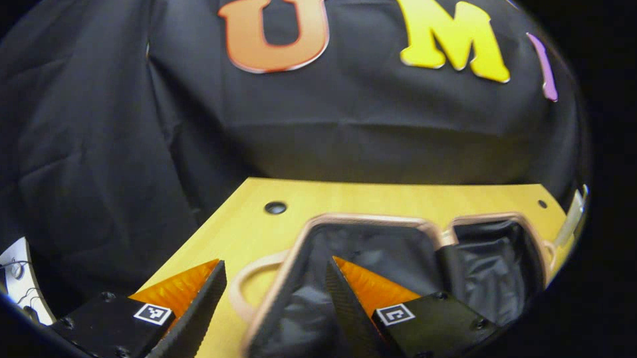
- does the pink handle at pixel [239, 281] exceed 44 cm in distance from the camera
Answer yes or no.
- No
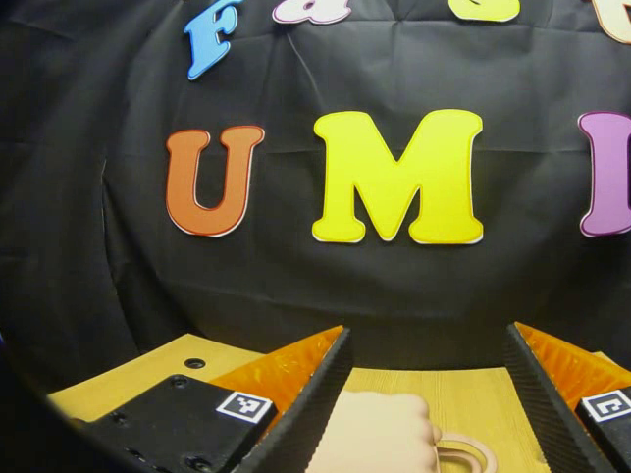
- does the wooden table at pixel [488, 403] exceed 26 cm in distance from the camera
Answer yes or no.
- Yes
